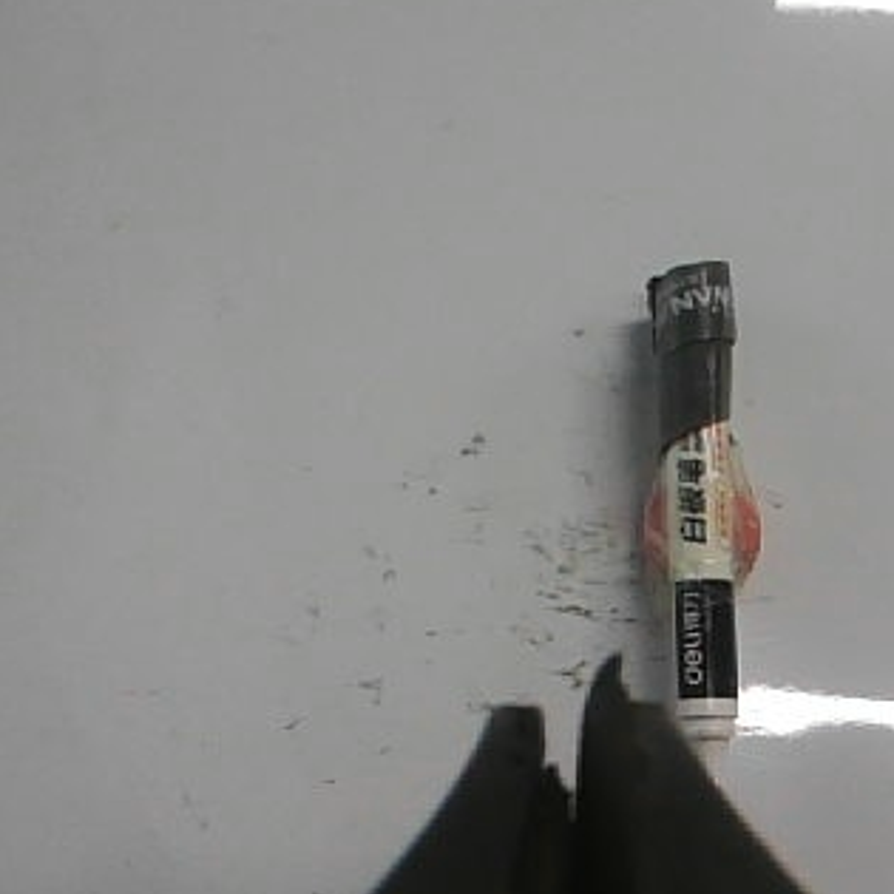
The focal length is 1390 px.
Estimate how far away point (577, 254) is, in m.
0.373
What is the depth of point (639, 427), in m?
0.362
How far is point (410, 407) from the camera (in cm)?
36.3
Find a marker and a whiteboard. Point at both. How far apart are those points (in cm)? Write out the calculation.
Marker: pixel (699, 523), depth ≈ 33.0 cm
Whiteboard: pixel (106, 296), depth ≈ 37.1 cm
Offset in the image plane ≈ 16.5 cm
Depth offset = 37.1 - 33.0 = 4.1 cm
Total distance = √(offset in the image plane² + depth offset²) = √(16.5² + 4.1²) = 17.0 cm
